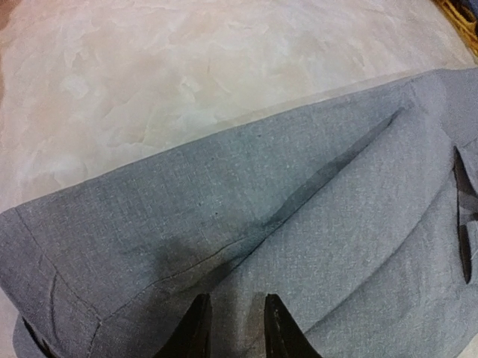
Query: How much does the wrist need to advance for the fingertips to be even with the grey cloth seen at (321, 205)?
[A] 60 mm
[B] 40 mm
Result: B
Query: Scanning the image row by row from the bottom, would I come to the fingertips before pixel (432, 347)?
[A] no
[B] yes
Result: A
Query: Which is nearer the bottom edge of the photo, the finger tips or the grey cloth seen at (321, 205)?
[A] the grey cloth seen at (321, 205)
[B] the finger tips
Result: B
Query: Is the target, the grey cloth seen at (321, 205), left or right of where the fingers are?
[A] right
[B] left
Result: A
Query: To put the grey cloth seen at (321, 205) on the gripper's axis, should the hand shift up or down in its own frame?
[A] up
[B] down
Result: A
